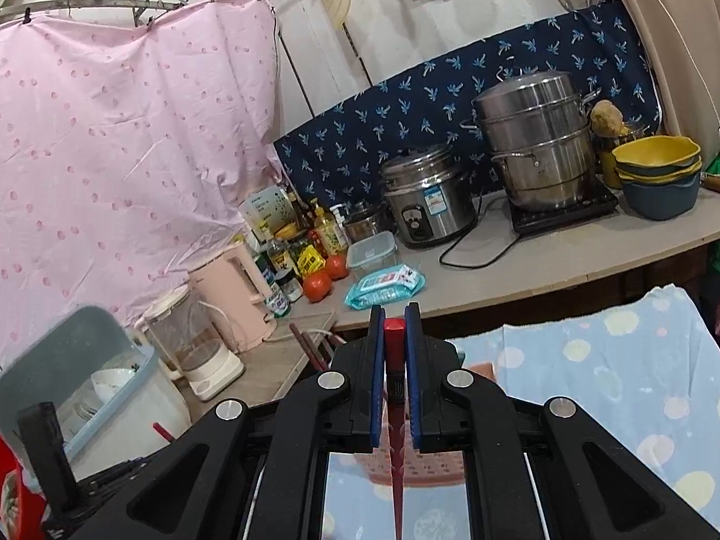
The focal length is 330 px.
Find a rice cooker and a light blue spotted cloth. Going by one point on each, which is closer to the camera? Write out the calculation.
Rice cooker: at (427, 196), depth ≈ 88.9 cm
Light blue spotted cloth: at (644, 365), depth ≈ 33.4 cm
Compare the depths: 33.4 < 88.9
Closer: light blue spotted cloth
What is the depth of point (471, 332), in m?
0.673
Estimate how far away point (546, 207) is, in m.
0.749
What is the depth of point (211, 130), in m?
0.980
